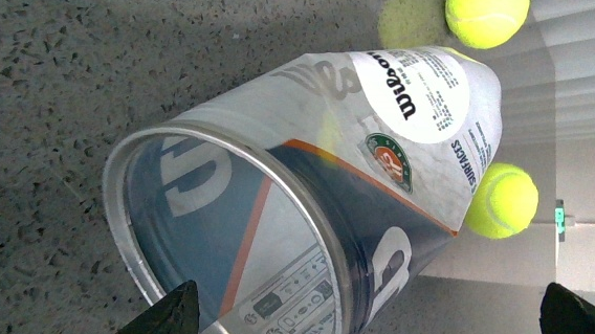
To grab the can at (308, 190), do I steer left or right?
Left
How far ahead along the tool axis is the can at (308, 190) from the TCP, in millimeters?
13 mm
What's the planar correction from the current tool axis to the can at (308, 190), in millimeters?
Left by 13 mm, then up by 24 mm
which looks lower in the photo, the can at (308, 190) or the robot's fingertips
The robot's fingertips
